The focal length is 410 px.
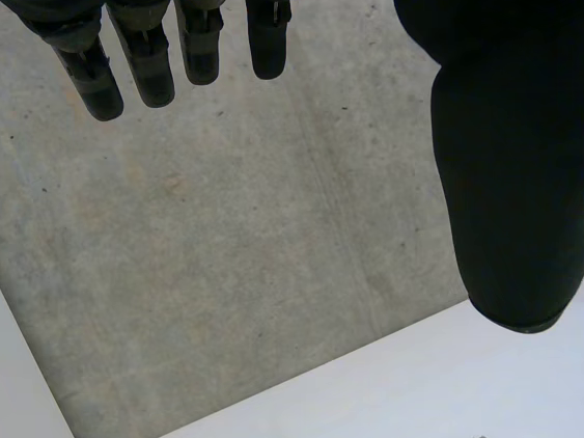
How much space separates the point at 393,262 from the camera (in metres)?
0.769

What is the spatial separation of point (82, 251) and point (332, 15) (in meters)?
0.585

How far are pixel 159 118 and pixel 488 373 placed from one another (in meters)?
0.640

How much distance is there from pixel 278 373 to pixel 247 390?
65 mm

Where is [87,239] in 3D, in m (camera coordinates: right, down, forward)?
(-0.338, 0.034, 0.662)

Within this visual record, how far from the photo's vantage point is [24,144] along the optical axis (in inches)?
25.00

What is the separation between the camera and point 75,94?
64.4cm

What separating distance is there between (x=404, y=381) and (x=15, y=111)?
2.431ft

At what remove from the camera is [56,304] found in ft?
2.162

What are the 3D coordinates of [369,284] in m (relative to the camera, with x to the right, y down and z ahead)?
(0.145, 0.124, 0.763)

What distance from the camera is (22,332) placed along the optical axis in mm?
650

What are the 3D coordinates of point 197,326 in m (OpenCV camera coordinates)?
(-0.166, 0.189, 0.706)

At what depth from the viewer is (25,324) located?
2.137ft

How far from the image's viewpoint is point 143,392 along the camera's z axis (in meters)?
0.696

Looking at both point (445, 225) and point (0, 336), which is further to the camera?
point (445, 225)

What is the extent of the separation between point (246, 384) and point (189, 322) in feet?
0.516

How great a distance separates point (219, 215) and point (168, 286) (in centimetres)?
15.1

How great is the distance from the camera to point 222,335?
0.716 meters

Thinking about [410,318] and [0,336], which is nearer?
[0,336]

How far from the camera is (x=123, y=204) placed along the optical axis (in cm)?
66.9
